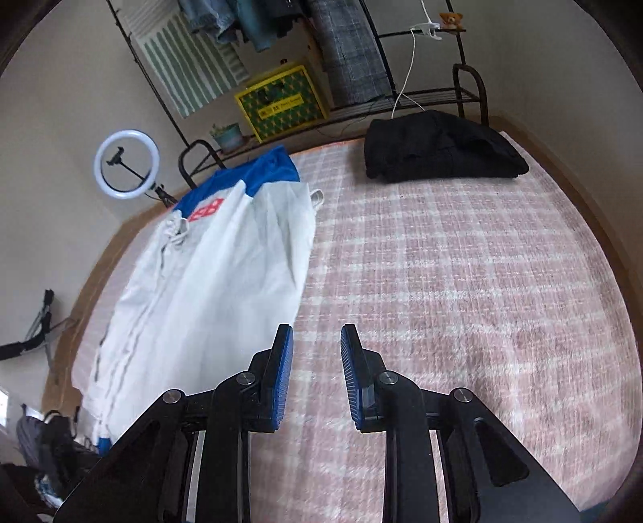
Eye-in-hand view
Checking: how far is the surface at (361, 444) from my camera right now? 13.6 centimeters
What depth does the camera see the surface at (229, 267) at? 28.2 centimeters
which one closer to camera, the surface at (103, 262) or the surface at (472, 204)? the surface at (472, 204)
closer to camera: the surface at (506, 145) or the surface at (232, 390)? the surface at (232, 390)
